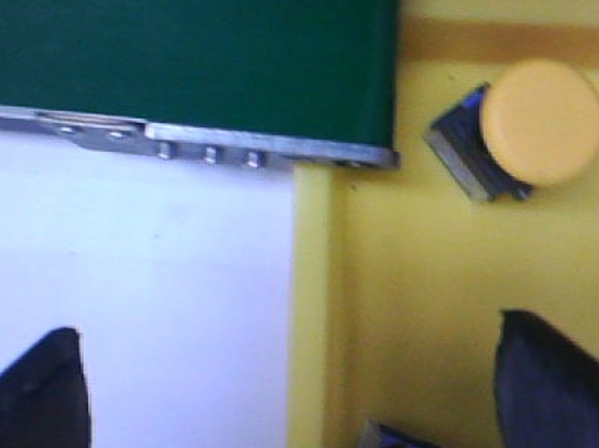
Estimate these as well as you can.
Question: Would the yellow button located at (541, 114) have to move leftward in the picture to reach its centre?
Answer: yes

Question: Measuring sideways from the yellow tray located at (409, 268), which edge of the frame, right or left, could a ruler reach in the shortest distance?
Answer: right

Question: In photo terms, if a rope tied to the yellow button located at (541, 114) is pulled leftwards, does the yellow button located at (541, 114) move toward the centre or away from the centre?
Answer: toward the centre

